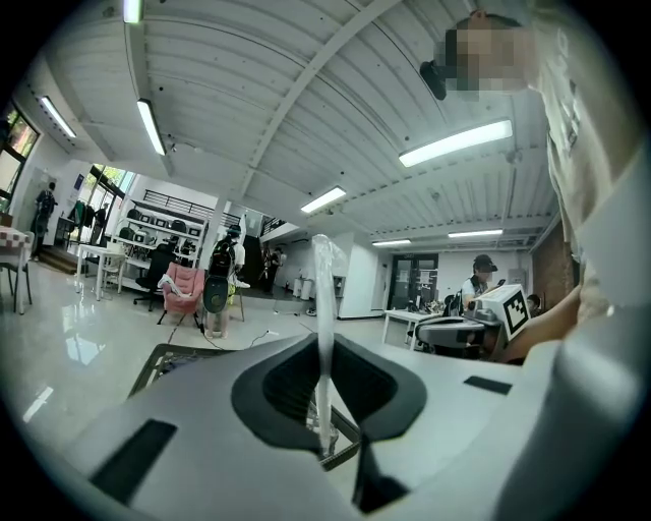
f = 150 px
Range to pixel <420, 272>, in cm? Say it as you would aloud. five hundred eighteen centimetres
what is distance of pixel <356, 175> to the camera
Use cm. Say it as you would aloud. two hundred thirty-seven centimetres
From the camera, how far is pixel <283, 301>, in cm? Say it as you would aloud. four hundred twenty-six centimetres
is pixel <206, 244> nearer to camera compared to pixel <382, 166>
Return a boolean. false
